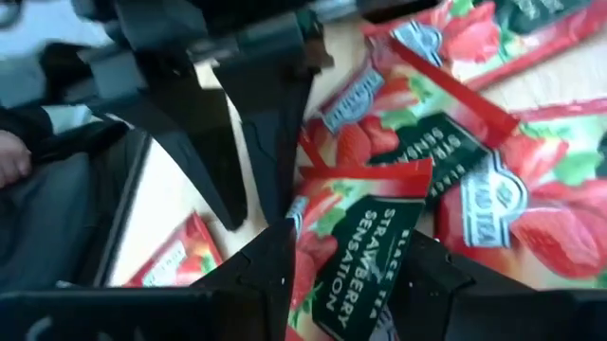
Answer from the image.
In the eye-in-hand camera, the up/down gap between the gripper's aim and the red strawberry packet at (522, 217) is 1 cm up.
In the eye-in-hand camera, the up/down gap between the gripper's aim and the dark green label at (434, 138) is 3 cm up.
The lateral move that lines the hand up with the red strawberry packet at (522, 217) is 5 cm to the right.
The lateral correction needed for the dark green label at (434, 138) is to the right.
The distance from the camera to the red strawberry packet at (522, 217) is 9 cm.
